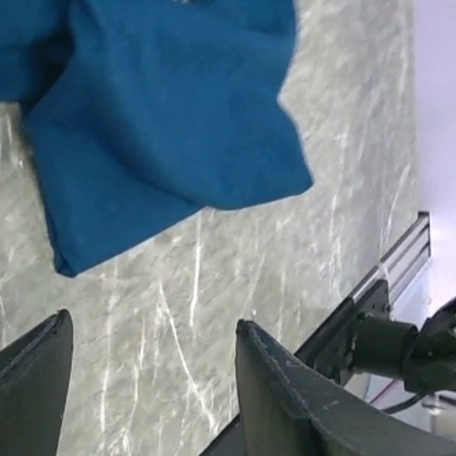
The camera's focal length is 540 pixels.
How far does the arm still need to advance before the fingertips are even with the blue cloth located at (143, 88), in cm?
The blue cloth located at (143, 88) is 14.6 centimetres ahead.

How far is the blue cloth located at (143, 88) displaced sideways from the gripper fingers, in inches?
0.4 inches left or so.

